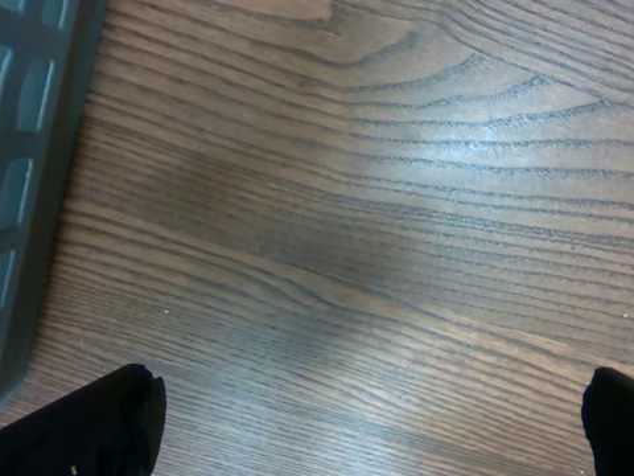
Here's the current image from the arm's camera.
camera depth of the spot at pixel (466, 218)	204 mm
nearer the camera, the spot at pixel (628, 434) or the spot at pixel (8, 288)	the spot at pixel (628, 434)
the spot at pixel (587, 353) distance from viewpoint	212 mm
